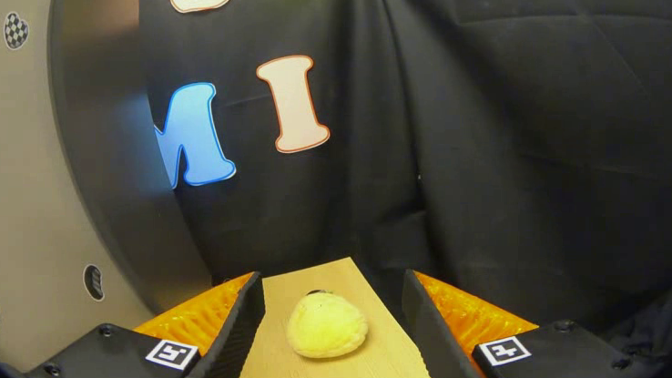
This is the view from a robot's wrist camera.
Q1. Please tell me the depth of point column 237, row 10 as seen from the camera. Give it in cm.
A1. Around 63.8 centimeters.

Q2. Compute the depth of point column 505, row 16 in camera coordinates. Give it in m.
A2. 0.438 meters from the camera.

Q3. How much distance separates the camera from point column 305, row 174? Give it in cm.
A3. Close to 82.7 centimeters.

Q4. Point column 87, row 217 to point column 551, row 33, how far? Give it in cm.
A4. Around 82.6 centimeters, point to point.

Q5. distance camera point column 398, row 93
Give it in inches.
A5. Around 29.1 inches.

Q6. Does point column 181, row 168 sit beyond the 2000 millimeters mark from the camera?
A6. No.

